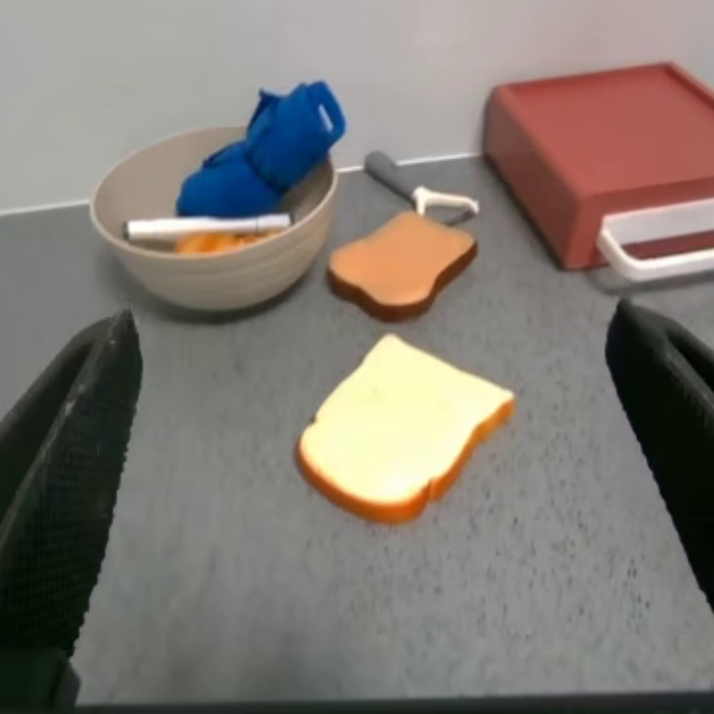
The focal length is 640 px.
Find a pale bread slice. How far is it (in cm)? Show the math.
Location: (403, 429)
Edges: (345, 379), (457, 477)
Span in the image = sqrt((457 - 345)**2 + (477 - 379)**2) = 149 px
True span ~ 10.4 cm
Depth = focal length * true span / span in the image = 640 * 10.4 / 149 = 44.7 cm
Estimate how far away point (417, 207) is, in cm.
62.1
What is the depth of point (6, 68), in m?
0.592
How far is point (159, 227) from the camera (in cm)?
54.3
